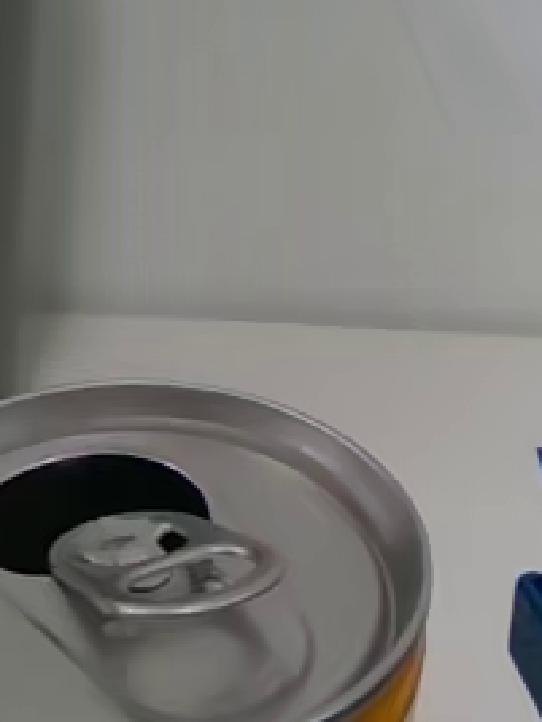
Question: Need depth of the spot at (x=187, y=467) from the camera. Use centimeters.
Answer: Roughly 10 cm from the viewpoint.

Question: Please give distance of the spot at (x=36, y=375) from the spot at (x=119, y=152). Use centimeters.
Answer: Approximately 9 cm.

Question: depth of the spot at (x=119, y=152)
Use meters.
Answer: The depth is 0.41 m.

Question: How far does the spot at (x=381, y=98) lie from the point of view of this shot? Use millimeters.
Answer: Looks like 401 mm.

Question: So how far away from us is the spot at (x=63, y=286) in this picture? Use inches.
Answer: Its depth is about 17 in.

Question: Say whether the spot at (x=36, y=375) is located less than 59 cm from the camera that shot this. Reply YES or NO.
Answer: YES.

